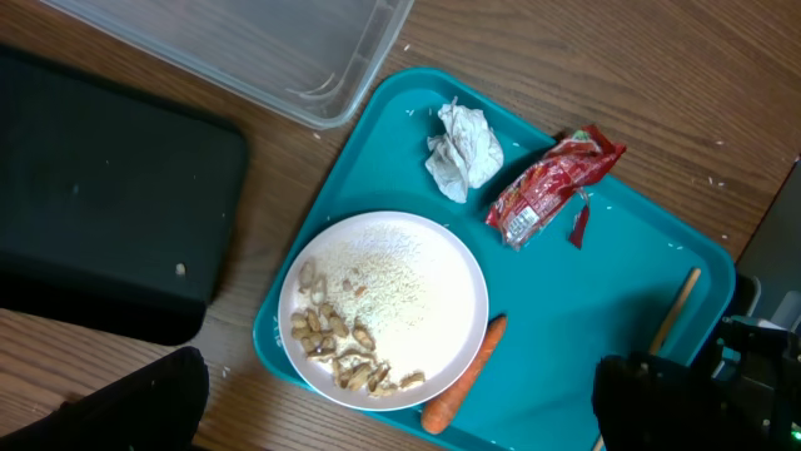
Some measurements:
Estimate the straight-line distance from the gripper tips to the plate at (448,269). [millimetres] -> 279 mm
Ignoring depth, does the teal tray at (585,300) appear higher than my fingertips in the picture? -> Yes
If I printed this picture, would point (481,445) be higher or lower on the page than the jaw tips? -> Lower
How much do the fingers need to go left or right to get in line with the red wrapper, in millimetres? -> Right: 147 mm
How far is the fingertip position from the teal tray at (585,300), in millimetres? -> 361 mm
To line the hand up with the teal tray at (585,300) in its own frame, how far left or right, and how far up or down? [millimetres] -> Right: 183 mm, down: 171 mm
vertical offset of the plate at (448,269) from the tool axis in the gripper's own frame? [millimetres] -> Down: 126 mm
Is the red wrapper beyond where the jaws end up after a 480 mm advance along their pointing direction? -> No
